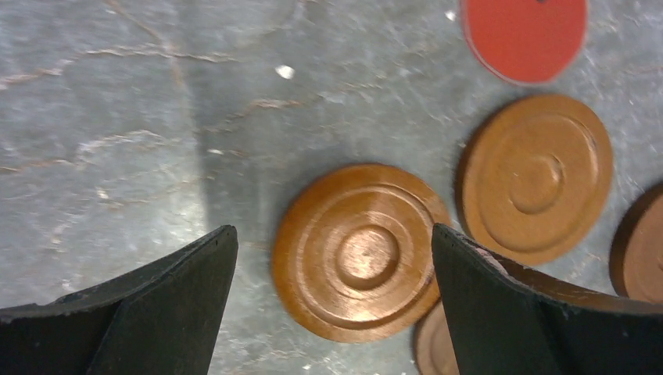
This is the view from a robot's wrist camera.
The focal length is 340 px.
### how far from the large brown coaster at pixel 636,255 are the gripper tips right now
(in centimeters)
The distance from the fingertips to the large brown coaster at pixel 636,255 is 24.0 centimeters.

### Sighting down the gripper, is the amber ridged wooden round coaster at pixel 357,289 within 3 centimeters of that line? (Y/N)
N

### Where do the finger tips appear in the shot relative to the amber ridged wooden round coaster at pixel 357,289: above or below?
The finger tips appear above the amber ridged wooden round coaster at pixel 357,289 in the shot.

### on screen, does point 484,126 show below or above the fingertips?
In the frame, point 484,126 is above the fingertips.

